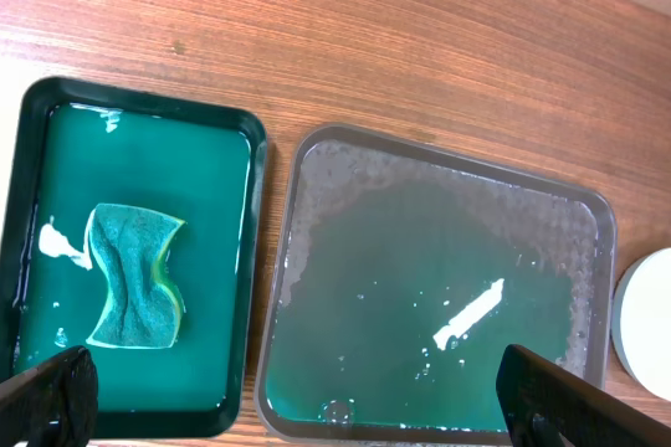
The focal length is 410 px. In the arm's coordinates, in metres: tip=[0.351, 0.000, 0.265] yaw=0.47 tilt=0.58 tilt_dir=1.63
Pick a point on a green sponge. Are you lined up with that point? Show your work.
Green sponge: pixel (132, 231)
Where the gripper would land: (218, 282)
Offset right in the image ≈ -0.069 m
Offset up in the image ≈ 0.042 m
Image right, in the arm's axes = (cos(yaw), sin(yaw)) = (cos(0.47), sin(0.47)) = (0.892, 0.453)
Image up, in the arm's axes = (-sin(yaw), cos(yaw)) = (-0.453, 0.892)
Move = offset right × image right + offset up × image up = -0.069 × (0.892, 0.453) + 0.042 × (-0.453, 0.892) = (-0.081, 0.006) m
Goal = tip + move = (0.351, 0.000) + (-0.081, 0.006) = (0.270, 0.006) m
Length of the move = √((-0.081)² + 0.006²) = 0.081 m
Lined up (within 0.02 m)? 0.081 ≥ 0.02, so no
